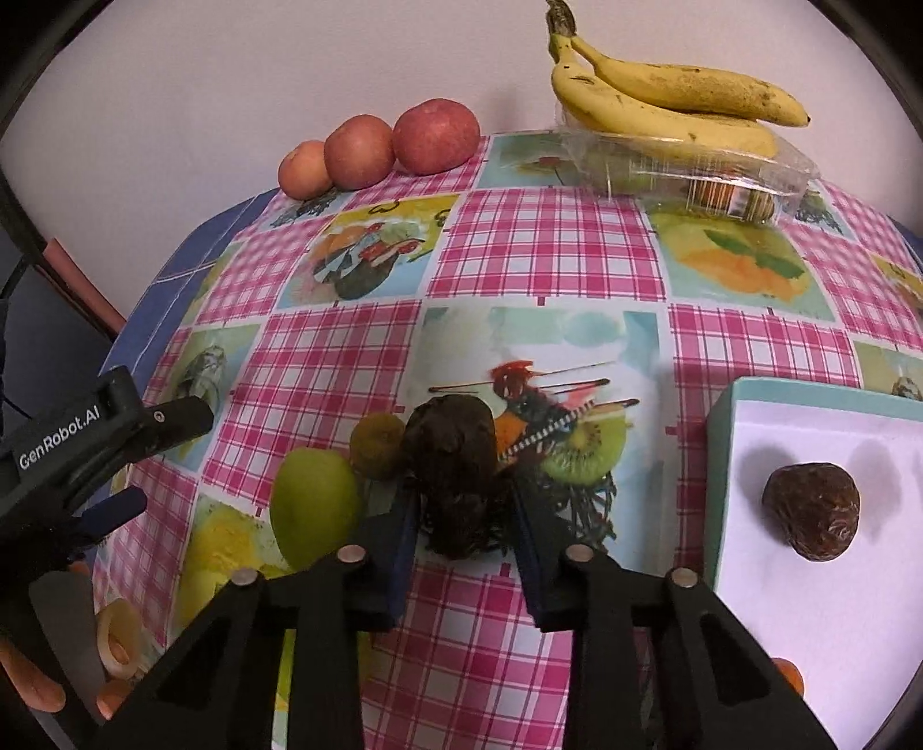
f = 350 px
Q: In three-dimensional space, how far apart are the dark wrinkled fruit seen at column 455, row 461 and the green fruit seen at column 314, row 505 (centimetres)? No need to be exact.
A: It's about 5 centimetres.
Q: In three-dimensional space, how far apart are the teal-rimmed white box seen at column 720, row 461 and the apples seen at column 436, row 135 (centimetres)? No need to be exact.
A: It's about 28 centimetres.
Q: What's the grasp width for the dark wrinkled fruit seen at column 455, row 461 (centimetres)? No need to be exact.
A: Somewhere near 3 centimetres.
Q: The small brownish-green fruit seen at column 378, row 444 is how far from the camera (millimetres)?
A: Somewhere near 125 millimetres.
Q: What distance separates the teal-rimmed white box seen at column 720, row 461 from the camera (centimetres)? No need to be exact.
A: I'd estimate 9 centimetres.
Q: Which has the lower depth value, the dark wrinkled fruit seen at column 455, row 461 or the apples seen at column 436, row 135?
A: The dark wrinkled fruit is the nearer one.
